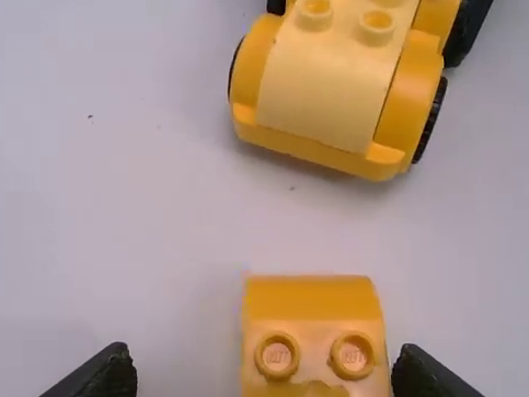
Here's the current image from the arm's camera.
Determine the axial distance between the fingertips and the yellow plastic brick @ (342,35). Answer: About 4.8 cm.
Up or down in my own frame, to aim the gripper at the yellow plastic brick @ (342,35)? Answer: The gripper should go up.
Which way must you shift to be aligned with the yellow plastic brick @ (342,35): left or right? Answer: I'm going with right.
